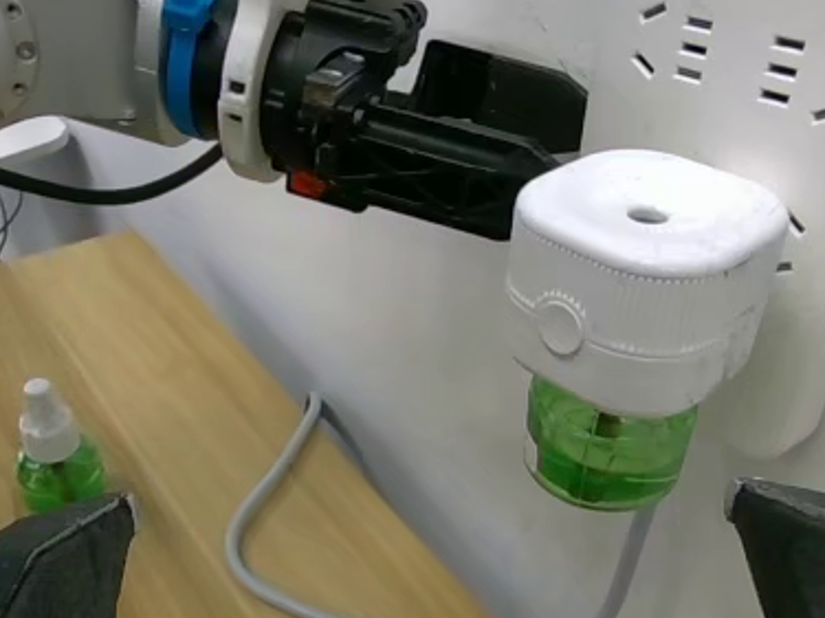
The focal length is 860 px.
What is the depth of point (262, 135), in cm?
27.0
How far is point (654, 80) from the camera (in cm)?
23.0
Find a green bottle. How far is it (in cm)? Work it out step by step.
Pixel: (599, 460)
Endpoints: (529, 435), (680, 467)
Size in pixels = sqrt((680 - 529)**2 + (467 - 435)**2) = 154 px
Actual size ~ 4.0 cm
Distance = focal length * actual size / size in pixels = 860 * 4.0 / 154 = 22.3 cm
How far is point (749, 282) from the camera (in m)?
0.195
